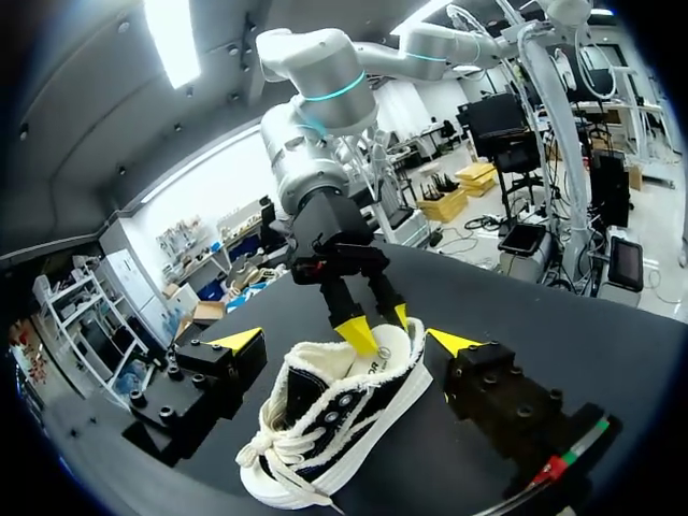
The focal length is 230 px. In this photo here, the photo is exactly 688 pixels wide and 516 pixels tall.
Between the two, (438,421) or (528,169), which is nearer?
(438,421)

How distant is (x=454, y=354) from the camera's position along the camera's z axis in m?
0.07

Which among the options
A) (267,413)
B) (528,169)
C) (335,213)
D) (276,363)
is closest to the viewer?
(267,413)

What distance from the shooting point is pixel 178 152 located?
3.27m

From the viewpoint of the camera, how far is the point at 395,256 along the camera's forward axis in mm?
466

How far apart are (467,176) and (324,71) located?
2621 mm

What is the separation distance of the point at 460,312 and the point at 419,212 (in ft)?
5.69

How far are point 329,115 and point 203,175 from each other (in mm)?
4785

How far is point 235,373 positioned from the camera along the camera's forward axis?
0.07 meters

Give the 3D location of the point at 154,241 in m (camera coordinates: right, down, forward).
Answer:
(-3.990, -0.236, 3.483)

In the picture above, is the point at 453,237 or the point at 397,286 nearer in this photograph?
the point at 397,286

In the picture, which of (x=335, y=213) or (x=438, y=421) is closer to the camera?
(x=438, y=421)

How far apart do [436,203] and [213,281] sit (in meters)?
3.79

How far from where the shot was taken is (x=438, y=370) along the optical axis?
3.12 inches

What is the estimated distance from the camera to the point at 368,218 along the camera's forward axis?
2308 mm

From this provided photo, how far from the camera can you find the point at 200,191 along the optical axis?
3.85 metres

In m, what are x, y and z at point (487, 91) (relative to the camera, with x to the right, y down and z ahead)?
(3.736, -4.251, 3.987)

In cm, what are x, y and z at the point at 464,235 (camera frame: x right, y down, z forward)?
(103.7, -14.6, 179.2)

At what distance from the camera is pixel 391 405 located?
0.16 metres

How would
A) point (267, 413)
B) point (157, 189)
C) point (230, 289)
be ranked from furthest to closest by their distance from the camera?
point (157, 189), point (230, 289), point (267, 413)

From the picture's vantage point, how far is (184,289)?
113.75 inches

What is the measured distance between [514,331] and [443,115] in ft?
22.17

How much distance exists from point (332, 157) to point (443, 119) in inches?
259.74
